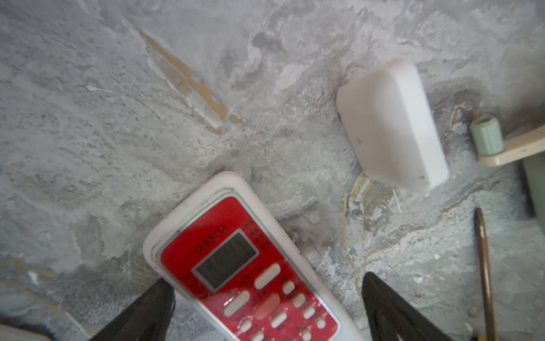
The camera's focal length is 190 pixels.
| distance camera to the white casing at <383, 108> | 75 mm |
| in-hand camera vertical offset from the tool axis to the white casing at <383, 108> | up: 76 mm |
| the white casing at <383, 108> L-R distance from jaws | right: 47 mm |
